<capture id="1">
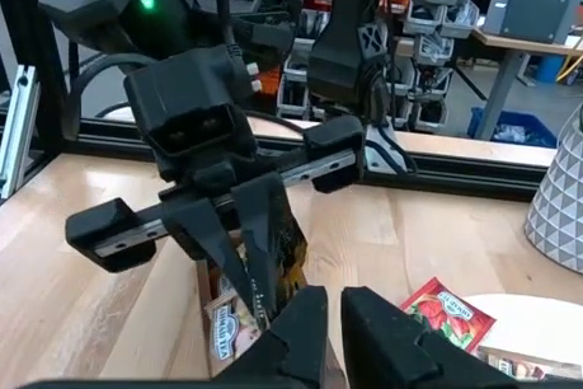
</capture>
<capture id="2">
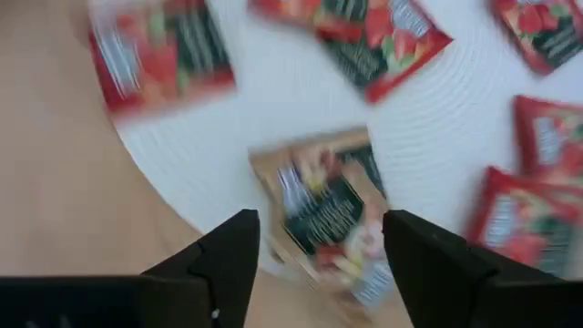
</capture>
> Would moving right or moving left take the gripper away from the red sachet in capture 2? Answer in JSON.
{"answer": "left"}
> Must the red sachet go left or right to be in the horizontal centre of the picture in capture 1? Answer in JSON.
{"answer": "left"}
